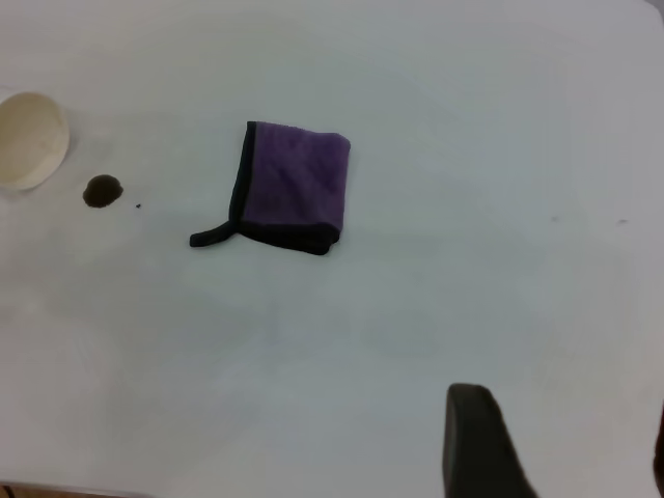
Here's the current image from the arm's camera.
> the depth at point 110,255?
548 millimetres
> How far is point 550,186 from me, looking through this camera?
572 millimetres
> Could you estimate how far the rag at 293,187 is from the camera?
574 millimetres
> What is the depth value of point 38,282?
536 millimetres
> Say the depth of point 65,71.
658 millimetres
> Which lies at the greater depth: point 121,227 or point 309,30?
point 309,30
